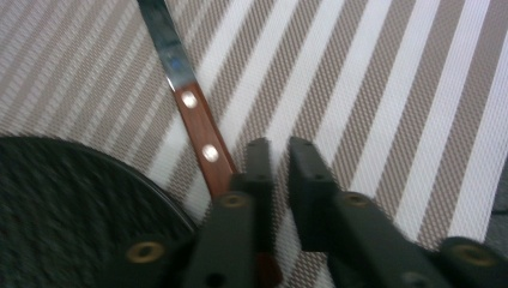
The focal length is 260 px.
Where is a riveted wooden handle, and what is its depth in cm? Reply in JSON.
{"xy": [212, 154], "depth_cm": 11.5}
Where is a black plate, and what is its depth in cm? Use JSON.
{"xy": [79, 203], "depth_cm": 10.8}
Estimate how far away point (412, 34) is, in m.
0.132
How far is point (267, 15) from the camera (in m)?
0.139
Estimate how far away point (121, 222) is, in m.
0.105
